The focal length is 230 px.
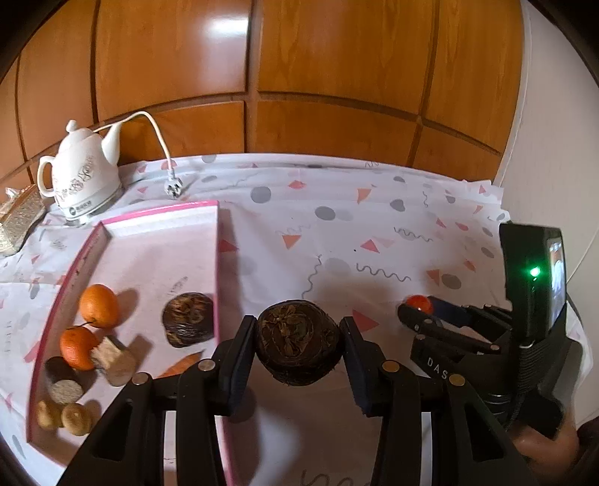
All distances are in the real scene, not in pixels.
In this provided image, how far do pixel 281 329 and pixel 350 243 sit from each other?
0.686ft

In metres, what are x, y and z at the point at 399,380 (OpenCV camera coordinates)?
(0.034, 0.040, 0.064)

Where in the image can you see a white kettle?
[84, 175]

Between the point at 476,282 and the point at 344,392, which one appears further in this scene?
the point at 476,282

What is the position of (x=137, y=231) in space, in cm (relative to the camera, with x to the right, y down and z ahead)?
(-21.7, -3.9, 25.8)

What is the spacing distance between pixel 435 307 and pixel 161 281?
27.6 cm

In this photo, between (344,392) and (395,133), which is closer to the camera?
(344,392)

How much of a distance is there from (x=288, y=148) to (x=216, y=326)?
413mm

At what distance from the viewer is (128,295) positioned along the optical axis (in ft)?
0.606

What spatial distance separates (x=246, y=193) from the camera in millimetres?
330

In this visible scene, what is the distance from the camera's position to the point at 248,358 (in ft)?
0.294

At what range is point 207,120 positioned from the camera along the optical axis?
377mm

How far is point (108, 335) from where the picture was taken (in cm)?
14.9

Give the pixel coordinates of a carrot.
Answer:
[179,368]

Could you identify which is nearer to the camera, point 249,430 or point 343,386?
point 249,430

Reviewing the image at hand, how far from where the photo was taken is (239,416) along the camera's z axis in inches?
4.98

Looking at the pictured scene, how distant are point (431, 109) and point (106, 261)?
676 mm

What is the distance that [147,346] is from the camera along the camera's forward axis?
5.95 inches

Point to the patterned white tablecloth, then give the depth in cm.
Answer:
(337, 224), 31.6 cm

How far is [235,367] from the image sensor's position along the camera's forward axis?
73 mm
